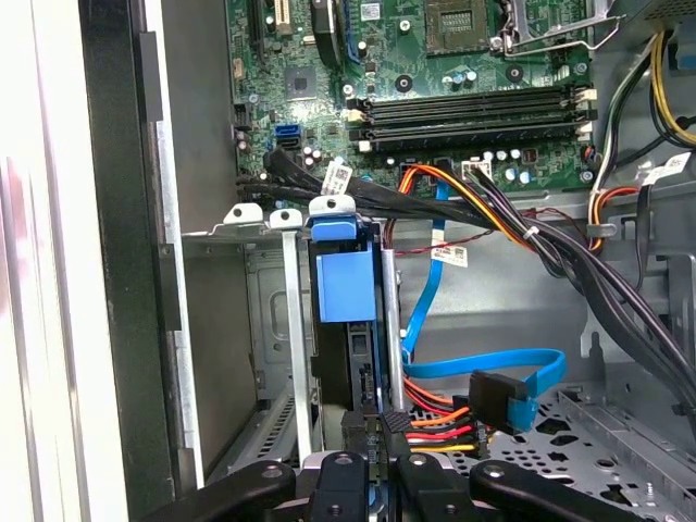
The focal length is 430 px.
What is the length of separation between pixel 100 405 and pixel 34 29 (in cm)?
30.0

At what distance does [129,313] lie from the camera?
0.503 ft

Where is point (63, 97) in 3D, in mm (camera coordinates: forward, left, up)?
(334, 221, 132)

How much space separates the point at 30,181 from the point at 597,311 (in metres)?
0.404

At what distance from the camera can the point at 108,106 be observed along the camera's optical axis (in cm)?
15.1

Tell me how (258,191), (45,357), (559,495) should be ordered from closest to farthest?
1. (559,495)
2. (258,191)
3. (45,357)

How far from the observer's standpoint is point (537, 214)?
0.302 m

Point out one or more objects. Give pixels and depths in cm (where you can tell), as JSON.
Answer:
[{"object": "disk", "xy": [345, 286], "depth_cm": 16.5}, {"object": "blue data cable", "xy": [491, 364]}]

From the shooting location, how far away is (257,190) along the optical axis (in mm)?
261

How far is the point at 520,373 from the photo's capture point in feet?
1.042

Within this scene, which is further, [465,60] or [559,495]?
[465,60]

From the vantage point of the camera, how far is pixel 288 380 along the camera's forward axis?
325mm

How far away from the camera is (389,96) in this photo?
0.299 metres

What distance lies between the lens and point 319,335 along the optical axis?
17.0 centimetres

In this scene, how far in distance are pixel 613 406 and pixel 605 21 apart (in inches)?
9.84

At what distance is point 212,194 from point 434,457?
0.598 feet

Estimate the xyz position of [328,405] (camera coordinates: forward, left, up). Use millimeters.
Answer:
(172, 7, -55)

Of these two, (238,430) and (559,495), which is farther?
(238,430)
